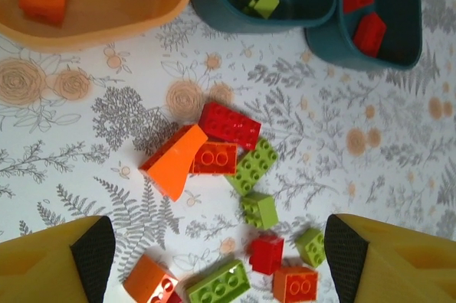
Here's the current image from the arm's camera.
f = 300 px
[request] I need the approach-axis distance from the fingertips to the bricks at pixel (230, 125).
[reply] ~8.0 inches
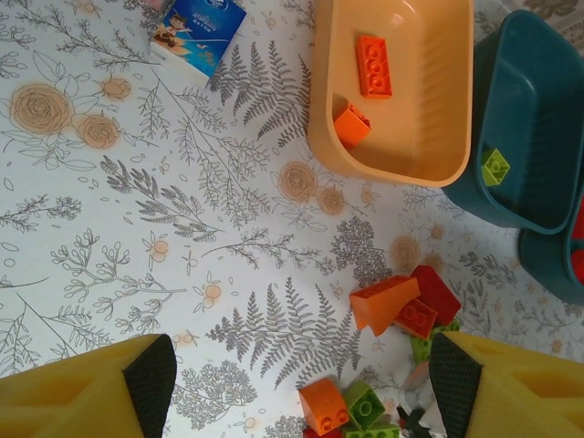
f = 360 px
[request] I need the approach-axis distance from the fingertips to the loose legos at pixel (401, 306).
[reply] ~8.1 inches
